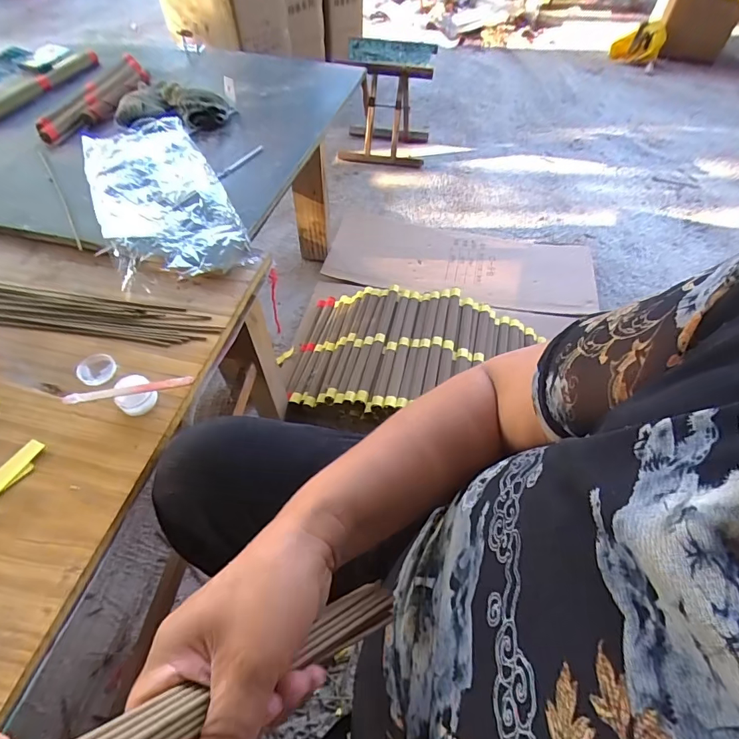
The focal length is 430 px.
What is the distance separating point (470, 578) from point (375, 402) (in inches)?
22.80

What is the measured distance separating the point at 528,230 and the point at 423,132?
2.238 ft

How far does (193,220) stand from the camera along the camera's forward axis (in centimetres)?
59.7

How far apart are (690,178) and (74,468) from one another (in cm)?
190.0

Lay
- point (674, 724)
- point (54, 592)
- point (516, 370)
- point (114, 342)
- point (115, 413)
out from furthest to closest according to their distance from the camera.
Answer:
point (114, 342)
point (115, 413)
point (54, 592)
point (516, 370)
point (674, 724)

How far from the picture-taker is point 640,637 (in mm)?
141

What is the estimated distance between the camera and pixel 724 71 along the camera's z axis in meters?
1.99

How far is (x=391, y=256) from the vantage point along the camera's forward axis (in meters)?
1.21

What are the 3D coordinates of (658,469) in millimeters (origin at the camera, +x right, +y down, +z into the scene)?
(106, 36, 158)

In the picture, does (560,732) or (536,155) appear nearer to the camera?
(560,732)

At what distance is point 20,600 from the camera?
1.137 feet

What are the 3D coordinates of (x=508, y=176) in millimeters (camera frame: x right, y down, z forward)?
(466, -646, 1453)

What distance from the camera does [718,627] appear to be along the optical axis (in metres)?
0.12

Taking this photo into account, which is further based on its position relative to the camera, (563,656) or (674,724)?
(563,656)

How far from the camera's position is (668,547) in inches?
5.29

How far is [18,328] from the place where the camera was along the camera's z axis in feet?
1.68

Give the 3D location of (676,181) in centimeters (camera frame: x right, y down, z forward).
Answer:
(104.4, -63.8, 147.4)

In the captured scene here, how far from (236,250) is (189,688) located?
50.1 cm

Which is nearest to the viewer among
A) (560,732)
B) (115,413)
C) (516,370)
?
(560,732)

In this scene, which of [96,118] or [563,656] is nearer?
[563,656]

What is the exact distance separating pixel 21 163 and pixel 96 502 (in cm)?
64.0

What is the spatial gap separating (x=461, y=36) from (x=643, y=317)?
2.57m

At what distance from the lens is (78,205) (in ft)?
2.06
